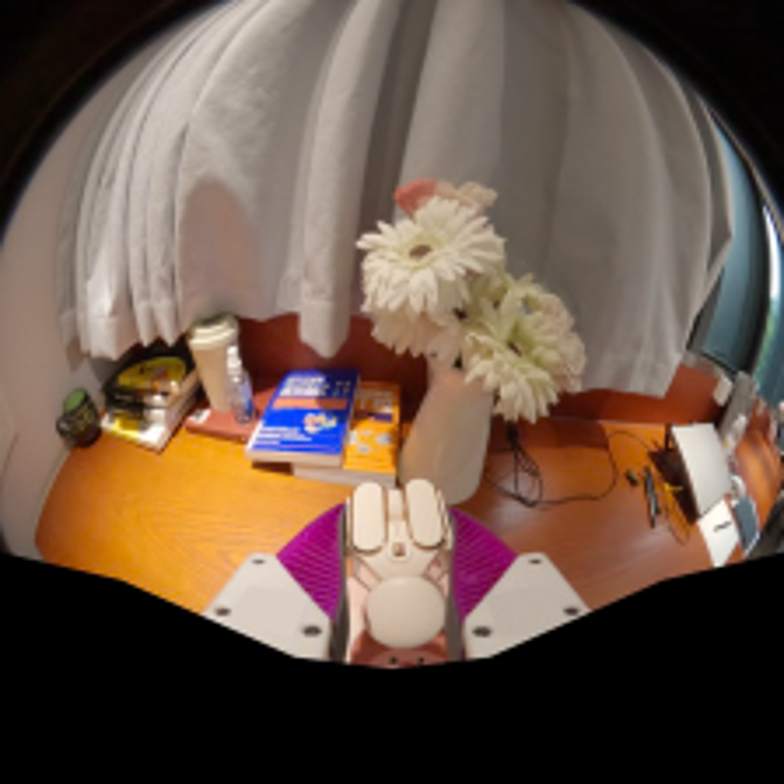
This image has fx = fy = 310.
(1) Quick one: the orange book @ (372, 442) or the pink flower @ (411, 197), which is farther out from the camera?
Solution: The orange book
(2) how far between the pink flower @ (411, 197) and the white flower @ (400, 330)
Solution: ~13.2cm
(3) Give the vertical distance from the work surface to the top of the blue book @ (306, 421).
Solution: ~6.4cm
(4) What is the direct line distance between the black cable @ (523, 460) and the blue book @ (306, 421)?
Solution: ~37.2cm
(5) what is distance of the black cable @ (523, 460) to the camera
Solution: ~49.8cm
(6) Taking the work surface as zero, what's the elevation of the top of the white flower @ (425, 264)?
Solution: ~36.5cm
